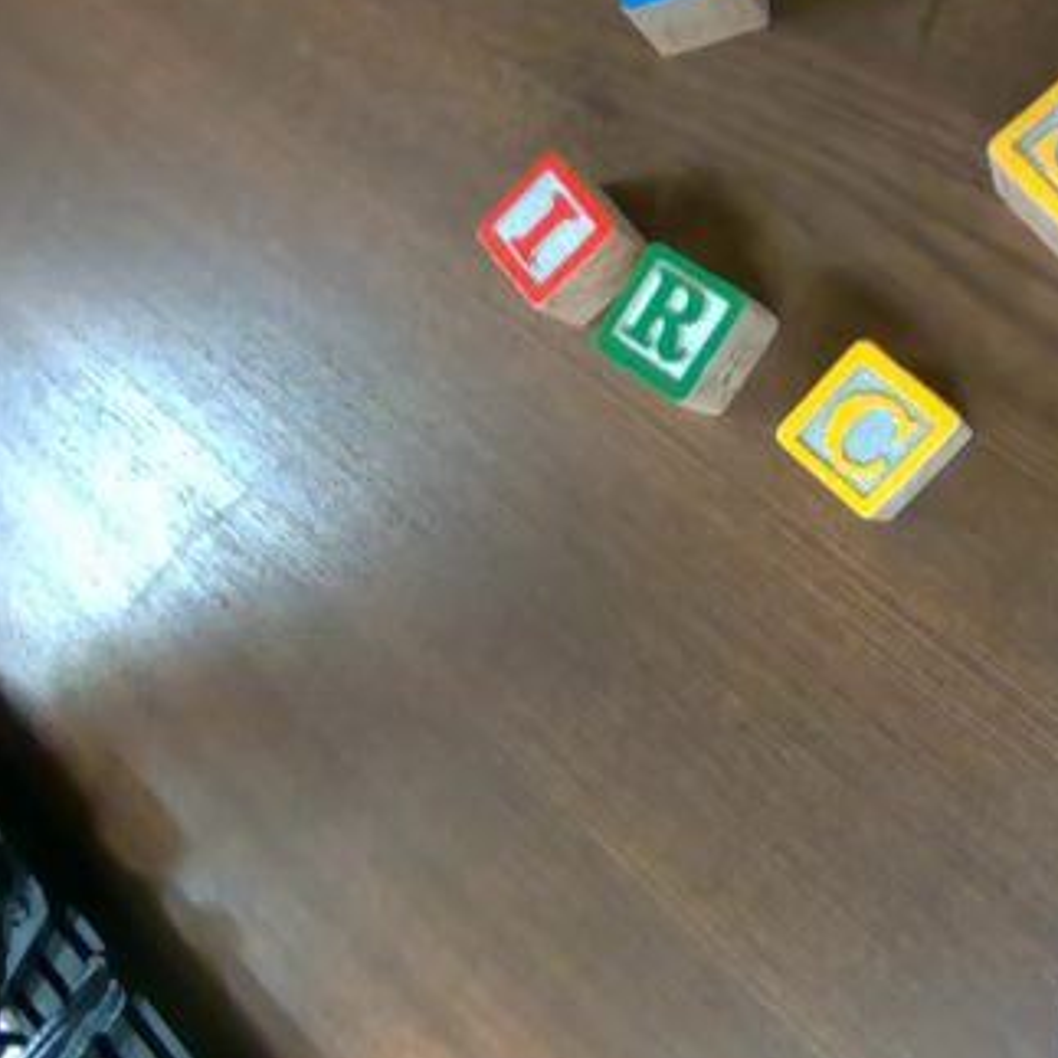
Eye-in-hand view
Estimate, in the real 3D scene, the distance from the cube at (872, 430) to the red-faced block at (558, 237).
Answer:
3.7 in
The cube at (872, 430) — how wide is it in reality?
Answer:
1.3 in
